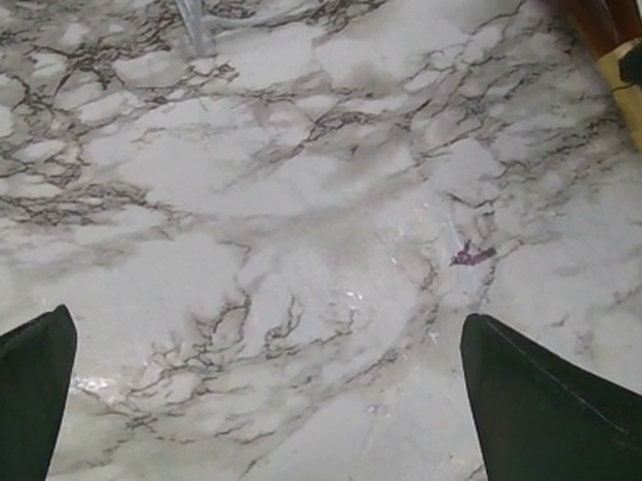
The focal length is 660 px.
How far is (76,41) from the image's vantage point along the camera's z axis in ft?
1.208

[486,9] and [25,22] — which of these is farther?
[486,9]

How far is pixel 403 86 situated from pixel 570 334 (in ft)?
0.562

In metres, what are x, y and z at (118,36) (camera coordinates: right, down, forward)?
(-0.117, -0.117, 0.373)

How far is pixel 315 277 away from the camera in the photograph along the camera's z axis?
35.4cm

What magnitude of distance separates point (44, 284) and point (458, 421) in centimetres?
22.6

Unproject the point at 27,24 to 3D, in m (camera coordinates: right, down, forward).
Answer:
(-0.167, -0.123, 0.366)

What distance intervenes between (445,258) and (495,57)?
0.442 ft

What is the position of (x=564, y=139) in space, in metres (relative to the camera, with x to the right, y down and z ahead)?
(0.146, -0.061, 0.401)

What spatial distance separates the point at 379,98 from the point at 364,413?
18.0 cm

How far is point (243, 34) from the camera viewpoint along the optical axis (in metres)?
0.386

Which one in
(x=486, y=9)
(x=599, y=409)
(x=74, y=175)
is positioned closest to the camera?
(x=599, y=409)

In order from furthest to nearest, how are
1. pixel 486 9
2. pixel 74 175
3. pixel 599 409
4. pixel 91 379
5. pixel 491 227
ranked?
pixel 486 9 → pixel 491 227 → pixel 74 175 → pixel 91 379 → pixel 599 409

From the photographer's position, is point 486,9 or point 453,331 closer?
point 453,331

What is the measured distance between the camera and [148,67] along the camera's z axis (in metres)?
0.371

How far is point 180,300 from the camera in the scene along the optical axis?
33.9cm

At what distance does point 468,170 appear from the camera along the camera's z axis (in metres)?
0.385

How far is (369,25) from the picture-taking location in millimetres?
400

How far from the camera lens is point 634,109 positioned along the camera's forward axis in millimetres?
379

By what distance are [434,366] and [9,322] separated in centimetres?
22.0

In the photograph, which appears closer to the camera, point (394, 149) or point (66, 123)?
point (66, 123)

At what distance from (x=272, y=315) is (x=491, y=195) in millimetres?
146

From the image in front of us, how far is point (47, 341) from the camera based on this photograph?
5.16 inches
